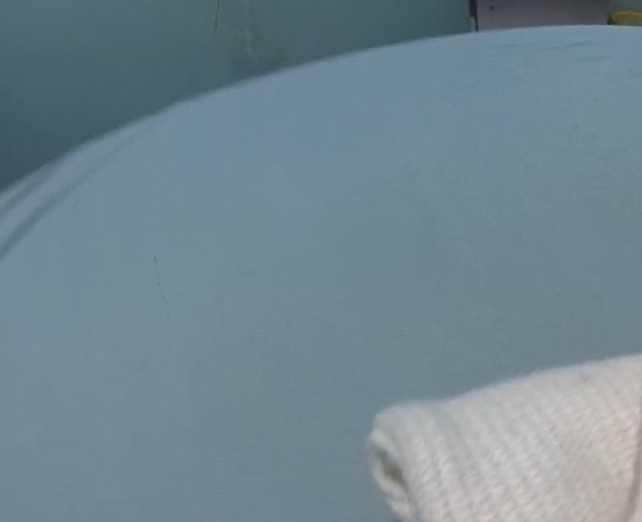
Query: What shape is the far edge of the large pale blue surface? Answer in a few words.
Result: A smooth, rounded curve
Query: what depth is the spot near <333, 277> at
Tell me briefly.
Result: About 0.391 m.
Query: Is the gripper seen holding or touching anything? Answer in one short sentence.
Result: No gripper fingers are visible, so nothing can be seen being held.
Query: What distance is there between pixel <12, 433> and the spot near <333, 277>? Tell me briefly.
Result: Around 0.317 m, point to point.
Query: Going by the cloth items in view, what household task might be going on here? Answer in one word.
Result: Laundry
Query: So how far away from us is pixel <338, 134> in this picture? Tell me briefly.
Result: Looks like 0.551 m.
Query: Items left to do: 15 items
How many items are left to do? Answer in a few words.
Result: 15 items
